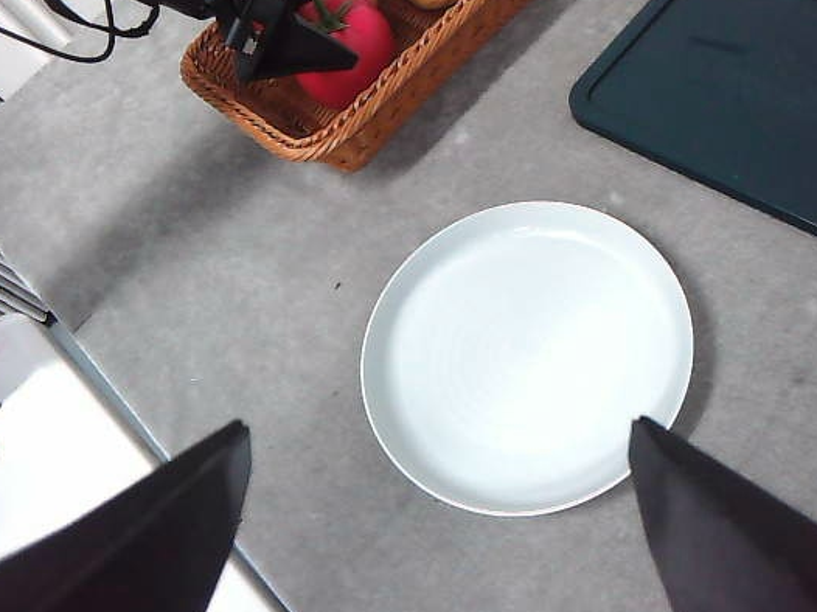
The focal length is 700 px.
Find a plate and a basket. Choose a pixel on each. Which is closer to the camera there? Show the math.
Plate: at (528, 353), depth ~ 39.5 cm
Basket: at (381, 67), depth ~ 49.1 cm
Compare the depths: 39.5 < 49.1
Answer: plate
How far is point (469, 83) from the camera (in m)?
0.517
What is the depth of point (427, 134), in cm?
50.6
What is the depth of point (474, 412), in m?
0.388
